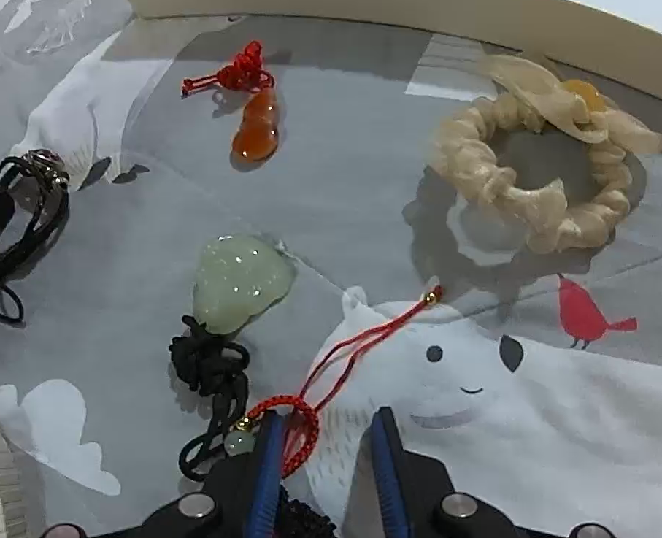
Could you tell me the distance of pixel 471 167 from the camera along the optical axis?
116mm

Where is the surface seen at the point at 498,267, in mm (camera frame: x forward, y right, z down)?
(131, 51, -1)

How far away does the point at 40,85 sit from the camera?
21.6cm

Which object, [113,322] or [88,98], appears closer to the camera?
[113,322]

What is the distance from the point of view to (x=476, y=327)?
0.415 feet

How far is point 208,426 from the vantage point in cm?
11.8

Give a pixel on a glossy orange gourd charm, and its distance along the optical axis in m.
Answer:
(258, 131), 0.160 m

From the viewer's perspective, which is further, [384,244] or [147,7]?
[147,7]

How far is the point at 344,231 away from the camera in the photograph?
0.144 metres

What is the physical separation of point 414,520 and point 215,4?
0.223 meters

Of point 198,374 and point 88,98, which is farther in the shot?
point 88,98

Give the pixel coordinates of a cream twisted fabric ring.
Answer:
(536, 175)

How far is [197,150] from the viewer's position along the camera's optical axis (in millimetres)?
168

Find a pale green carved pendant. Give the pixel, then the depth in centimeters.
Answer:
(240,277), 14.3 centimeters

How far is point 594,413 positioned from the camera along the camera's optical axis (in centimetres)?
11.1

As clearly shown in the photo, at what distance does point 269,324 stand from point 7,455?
0.126 metres

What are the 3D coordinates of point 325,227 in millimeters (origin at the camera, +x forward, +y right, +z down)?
(146, -2, -14)

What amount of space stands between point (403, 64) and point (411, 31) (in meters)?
0.022

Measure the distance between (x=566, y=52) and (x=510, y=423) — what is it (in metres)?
0.141

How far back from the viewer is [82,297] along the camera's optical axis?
15.6 centimetres
